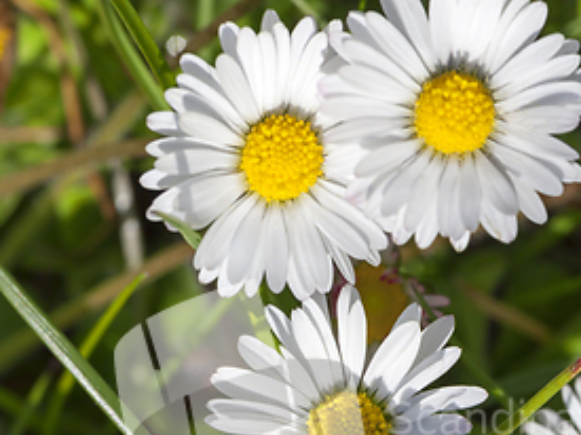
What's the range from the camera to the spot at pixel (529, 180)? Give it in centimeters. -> 11.8 cm
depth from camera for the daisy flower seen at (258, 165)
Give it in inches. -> 4.8 in
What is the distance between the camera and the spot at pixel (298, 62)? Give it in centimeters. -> 12.2 cm
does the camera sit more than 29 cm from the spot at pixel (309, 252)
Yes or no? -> no
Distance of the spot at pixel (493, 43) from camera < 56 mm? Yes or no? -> no
